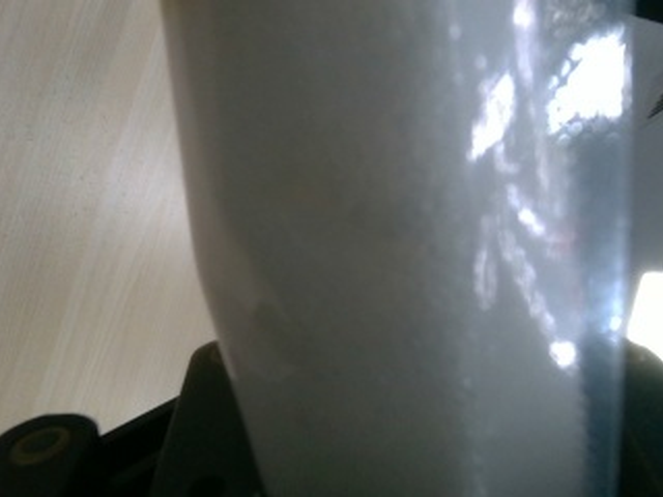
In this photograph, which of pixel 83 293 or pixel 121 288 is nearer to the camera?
pixel 83 293

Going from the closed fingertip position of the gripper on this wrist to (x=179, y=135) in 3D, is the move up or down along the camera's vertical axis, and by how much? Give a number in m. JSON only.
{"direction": "up", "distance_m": 0.083}

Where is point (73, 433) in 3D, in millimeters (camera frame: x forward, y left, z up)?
(63, 35, -25)

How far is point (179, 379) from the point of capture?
1.564 feet

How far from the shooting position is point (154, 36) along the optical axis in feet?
0.824

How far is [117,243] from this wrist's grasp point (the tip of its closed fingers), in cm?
22.2

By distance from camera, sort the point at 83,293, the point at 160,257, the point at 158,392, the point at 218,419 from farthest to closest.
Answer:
1. the point at 158,392
2. the point at 160,257
3. the point at 83,293
4. the point at 218,419

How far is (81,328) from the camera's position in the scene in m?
0.271

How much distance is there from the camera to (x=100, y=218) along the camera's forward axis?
255 millimetres

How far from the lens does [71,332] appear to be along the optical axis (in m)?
0.261

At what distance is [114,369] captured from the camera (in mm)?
329

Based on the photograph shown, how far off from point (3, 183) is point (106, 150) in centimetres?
6.4

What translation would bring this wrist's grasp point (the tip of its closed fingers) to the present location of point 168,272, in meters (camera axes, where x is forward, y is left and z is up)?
(0.257, 0.145, -0.013)

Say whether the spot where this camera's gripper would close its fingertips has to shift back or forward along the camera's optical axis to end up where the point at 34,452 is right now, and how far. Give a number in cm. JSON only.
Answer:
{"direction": "back", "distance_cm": 5.2}

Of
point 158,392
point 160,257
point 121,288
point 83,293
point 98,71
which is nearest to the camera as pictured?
point 98,71

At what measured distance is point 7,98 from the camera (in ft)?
0.572

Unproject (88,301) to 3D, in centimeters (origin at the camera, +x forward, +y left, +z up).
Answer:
(26.8, 14.1, -3.1)

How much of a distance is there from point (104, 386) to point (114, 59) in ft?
0.714

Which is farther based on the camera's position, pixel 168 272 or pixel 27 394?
pixel 168 272

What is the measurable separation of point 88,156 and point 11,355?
0.101m

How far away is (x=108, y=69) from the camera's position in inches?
8.82

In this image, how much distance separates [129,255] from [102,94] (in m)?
0.111

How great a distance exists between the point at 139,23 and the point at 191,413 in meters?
0.235

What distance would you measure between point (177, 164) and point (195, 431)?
29.0 centimetres

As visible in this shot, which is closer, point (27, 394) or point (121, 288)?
point (27, 394)

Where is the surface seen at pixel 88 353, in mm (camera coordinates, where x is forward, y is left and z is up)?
(286, 150, -65)

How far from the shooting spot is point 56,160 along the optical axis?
8.24 inches
